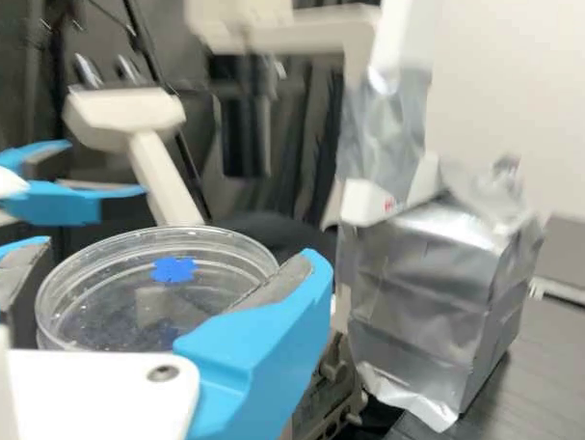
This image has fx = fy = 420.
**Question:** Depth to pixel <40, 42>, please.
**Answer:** 61.9 centimeters

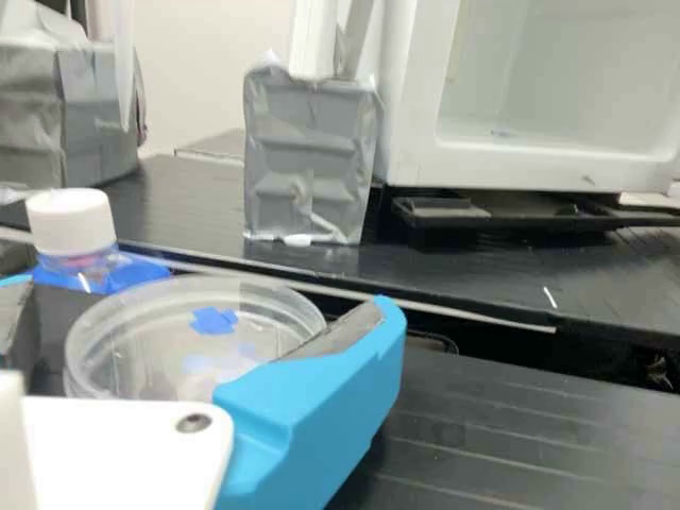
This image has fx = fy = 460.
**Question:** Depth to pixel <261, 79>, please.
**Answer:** 29.6 centimeters

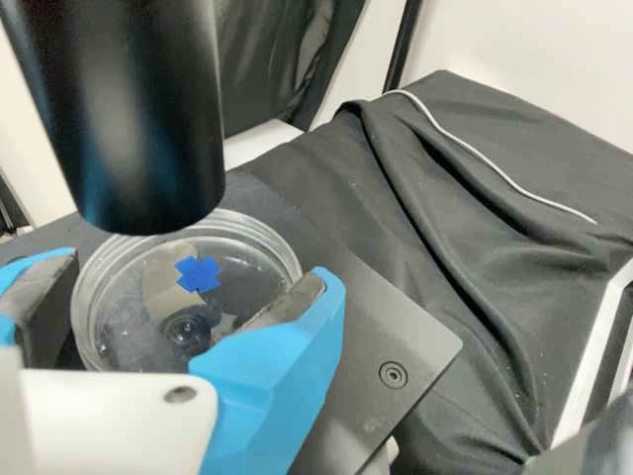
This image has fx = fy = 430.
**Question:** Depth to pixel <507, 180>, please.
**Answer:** 61.2 centimeters

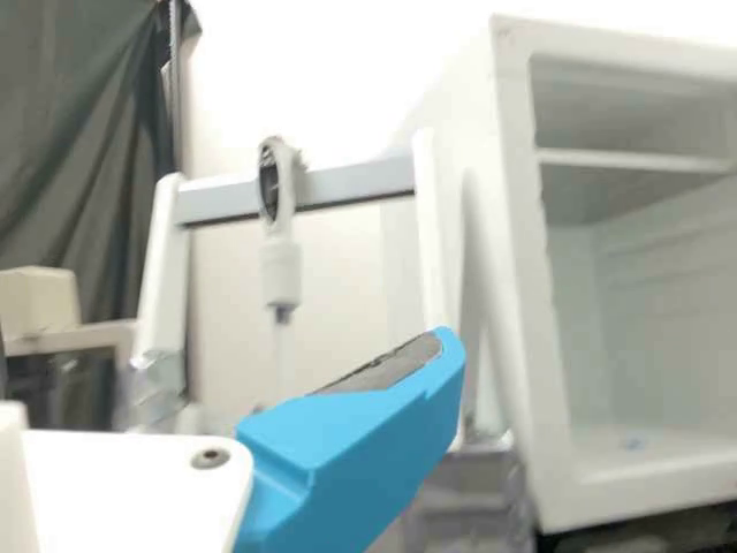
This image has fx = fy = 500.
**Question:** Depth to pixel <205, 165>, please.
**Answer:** 133.2 centimeters

